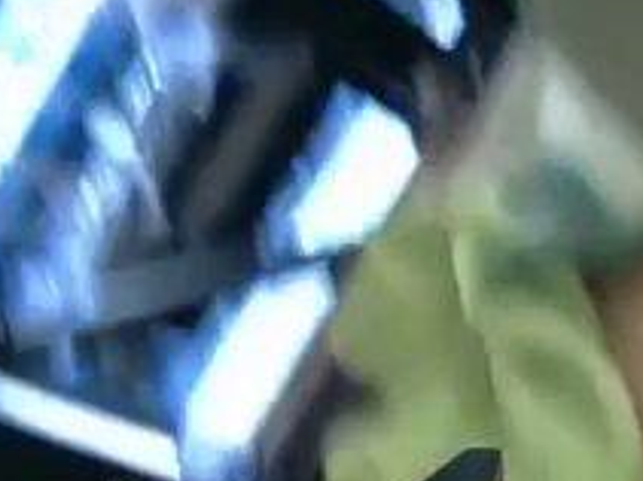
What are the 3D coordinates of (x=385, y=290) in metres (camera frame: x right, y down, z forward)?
(0.035, 0.026, 0.526)

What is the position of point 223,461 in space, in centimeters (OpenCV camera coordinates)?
(-5.6, 13.4, 62.2)

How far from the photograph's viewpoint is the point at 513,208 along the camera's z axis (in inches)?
17.44

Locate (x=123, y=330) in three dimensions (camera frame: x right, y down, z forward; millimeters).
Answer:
(-101, 49, 565)

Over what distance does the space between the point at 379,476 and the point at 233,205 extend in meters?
0.472

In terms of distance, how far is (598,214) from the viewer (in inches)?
15.58

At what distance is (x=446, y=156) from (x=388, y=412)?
0.212 m

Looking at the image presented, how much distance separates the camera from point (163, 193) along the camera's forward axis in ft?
3.468

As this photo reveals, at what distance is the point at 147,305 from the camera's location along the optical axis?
559mm

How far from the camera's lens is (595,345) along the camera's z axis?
1.310ft

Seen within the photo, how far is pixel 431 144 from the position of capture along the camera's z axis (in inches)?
28.31

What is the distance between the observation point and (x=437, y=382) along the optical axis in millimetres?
490

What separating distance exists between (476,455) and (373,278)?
43.0 centimetres

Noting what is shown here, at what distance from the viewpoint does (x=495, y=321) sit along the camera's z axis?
42.9cm

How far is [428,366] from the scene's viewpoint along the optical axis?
509 millimetres
